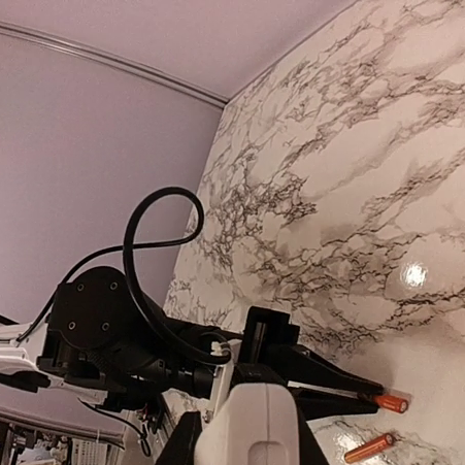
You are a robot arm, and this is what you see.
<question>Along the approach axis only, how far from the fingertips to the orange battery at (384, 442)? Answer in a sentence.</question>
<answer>The forward distance from the fingertips along the tool axis to the orange battery at (384, 442) is 5.7 cm.</answer>
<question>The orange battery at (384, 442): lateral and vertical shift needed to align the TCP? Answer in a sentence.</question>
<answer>In the plane normal to the approach direction, the tool must move to align with the orange battery at (384, 442) by 10.2 cm to the right and 12.1 cm down.</answer>
